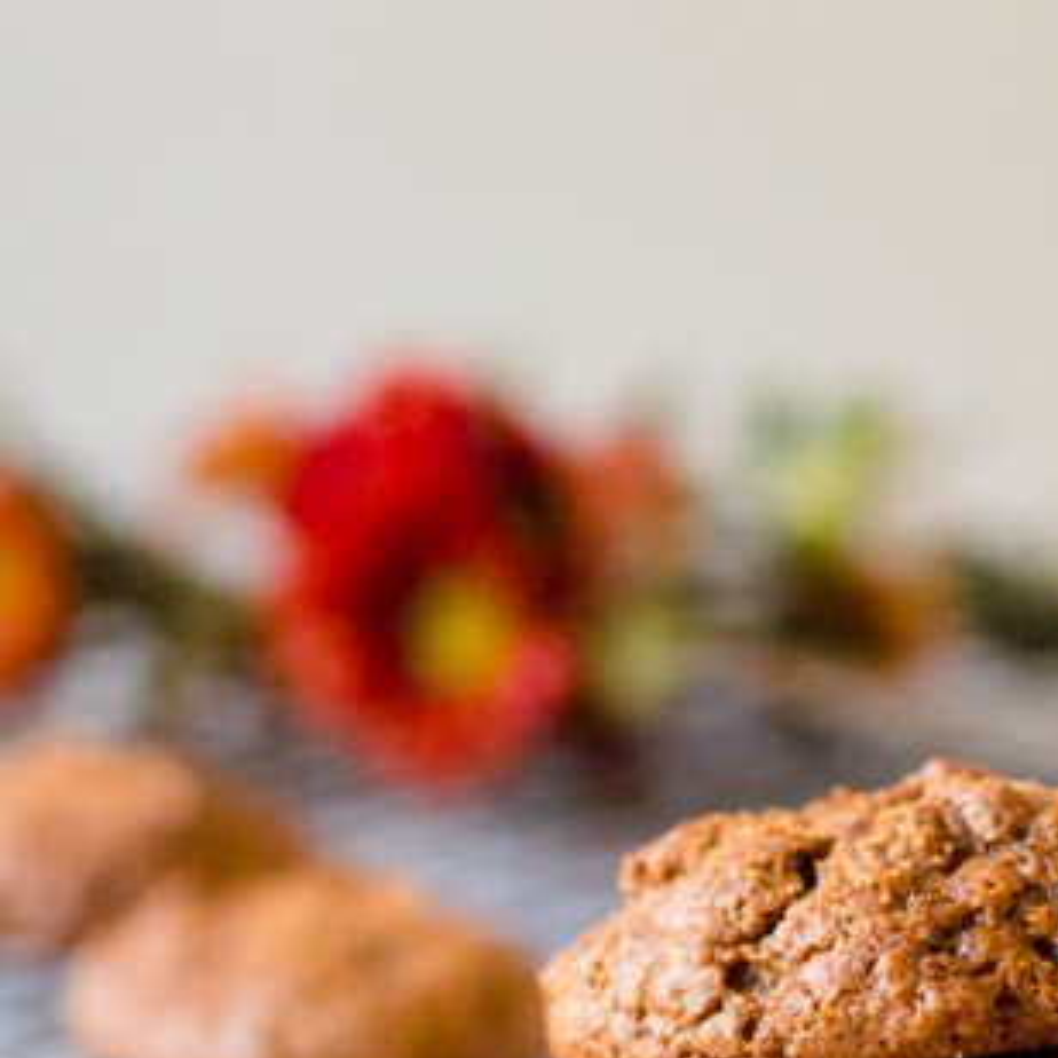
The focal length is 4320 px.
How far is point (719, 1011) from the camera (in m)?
0.36
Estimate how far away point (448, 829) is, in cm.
68.9
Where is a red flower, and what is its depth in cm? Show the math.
Location: (427, 582)
Edge pixels: (410, 372), (444, 778)
Size in the image = √((444 − 410)² + (778 − 372)²) = 407 px
Real size ≈ 6.2 cm
Distance = focal length × real size / size in the image = 4320 × 6.2 / 407 = 65.8 cm
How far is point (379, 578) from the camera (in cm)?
65.6
